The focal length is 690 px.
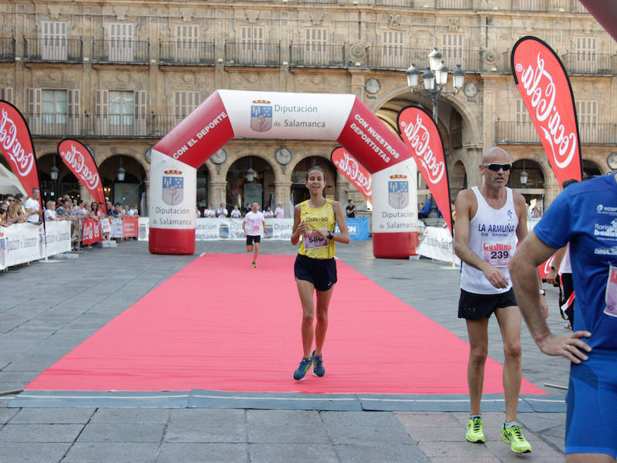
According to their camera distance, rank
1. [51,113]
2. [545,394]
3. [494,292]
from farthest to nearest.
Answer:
[51,113], [545,394], [494,292]

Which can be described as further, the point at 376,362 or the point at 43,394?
the point at 376,362

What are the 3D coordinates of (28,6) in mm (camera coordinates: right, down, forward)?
(-13059, -10472, 31990)

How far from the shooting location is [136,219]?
2795 cm

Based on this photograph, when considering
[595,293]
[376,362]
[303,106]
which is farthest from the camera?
[303,106]

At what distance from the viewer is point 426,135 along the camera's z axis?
1445 cm

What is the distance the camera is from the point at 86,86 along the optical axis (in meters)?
32.3

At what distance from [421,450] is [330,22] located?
31.2m

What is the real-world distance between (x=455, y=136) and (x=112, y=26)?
18.1 metres

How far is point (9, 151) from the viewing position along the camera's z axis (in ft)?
46.2

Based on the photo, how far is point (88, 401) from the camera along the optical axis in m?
4.64

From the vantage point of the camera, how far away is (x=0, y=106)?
46.0 feet

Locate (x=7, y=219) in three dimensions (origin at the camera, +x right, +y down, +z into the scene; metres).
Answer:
(-6.01, -0.24, 13.69)

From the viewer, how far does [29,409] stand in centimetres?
445

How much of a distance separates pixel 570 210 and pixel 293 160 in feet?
102

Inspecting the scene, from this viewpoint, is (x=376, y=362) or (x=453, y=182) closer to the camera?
(x=376, y=362)

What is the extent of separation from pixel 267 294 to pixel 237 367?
4827 mm

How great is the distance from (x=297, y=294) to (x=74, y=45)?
25968 mm

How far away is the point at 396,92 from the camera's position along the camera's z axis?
3349 cm

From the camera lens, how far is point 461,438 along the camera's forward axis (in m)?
4.06

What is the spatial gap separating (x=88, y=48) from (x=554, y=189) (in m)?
23.7

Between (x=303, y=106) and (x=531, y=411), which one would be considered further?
(x=303, y=106)

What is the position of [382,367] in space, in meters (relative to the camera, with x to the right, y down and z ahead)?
(0.63, 1.16, 5.87)
